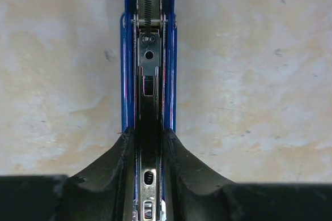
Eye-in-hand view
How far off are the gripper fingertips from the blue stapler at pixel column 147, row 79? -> 4.1 cm
